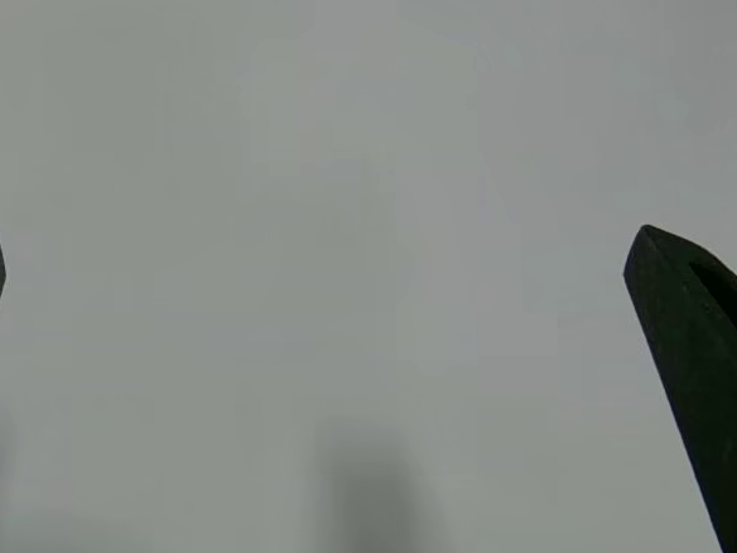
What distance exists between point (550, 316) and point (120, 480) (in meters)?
0.142

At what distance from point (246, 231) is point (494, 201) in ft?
0.301

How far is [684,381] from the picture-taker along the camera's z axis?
0.108 meters

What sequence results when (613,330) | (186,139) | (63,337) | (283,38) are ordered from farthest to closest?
1. (283,38)
2. (186,139)
3. (613,330)
4. (63,337)

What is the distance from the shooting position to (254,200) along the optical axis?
0.280 m

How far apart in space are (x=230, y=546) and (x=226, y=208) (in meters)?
0.121

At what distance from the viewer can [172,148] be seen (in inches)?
11.50

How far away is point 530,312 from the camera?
0.266 metres

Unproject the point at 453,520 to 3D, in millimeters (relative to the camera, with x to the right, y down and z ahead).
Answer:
(20, 61, 209)

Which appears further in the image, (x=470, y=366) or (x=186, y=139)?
(x=186, y=139)

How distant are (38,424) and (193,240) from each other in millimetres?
83

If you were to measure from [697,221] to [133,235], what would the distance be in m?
0.201

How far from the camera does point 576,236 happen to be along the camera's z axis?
0.976 feet

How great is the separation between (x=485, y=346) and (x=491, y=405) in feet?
0.071

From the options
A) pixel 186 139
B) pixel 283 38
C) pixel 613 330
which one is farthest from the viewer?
pixel 283 38

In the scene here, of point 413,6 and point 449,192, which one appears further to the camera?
point 413,6

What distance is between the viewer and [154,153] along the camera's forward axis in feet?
0.944

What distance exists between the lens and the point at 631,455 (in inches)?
9.23

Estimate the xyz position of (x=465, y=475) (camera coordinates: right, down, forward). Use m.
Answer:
(0.024, 0.052, 0.219)

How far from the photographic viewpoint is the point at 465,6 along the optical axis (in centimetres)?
40.8

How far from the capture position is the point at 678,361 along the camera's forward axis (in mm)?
110

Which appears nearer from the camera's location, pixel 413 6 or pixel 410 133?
pixel 410 133

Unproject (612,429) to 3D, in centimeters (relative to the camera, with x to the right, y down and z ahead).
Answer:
(6.6, 4.3, 24.0)
